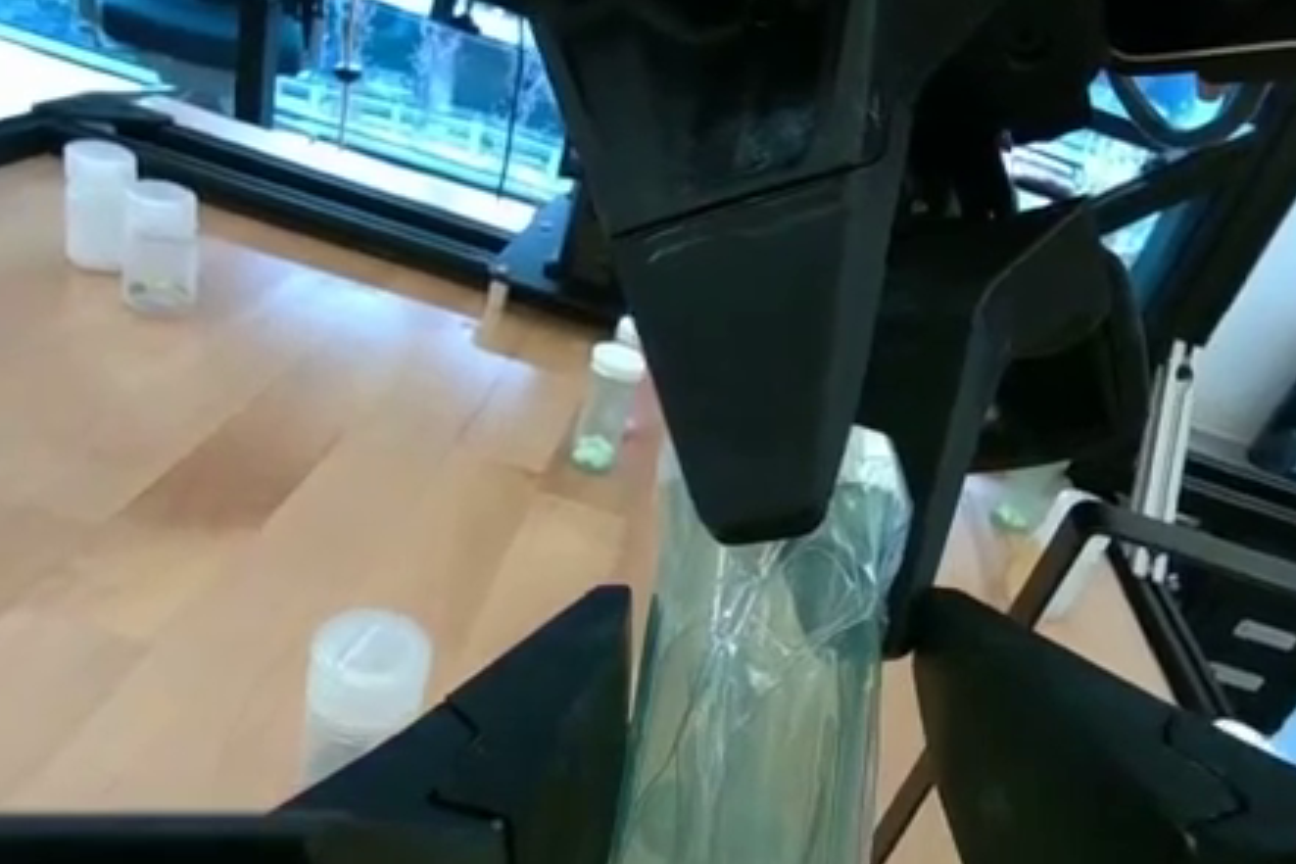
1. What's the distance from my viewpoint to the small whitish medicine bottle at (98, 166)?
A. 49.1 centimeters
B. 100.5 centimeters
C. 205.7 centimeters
A.
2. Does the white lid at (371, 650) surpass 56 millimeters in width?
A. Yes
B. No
B.
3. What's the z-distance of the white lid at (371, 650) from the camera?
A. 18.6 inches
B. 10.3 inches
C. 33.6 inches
B.
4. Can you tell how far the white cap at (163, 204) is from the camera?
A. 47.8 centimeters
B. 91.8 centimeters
A.
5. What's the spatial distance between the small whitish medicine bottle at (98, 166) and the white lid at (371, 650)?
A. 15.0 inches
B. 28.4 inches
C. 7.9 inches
A.
